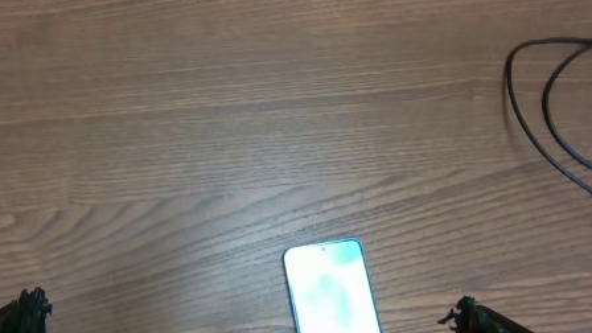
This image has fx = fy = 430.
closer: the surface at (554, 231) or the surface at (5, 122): The surface at (5, 122).
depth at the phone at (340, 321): 38.7 cm.
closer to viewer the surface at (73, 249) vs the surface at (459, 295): The surface at (73, 249).
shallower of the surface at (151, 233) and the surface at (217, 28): The surface at (151, 233).
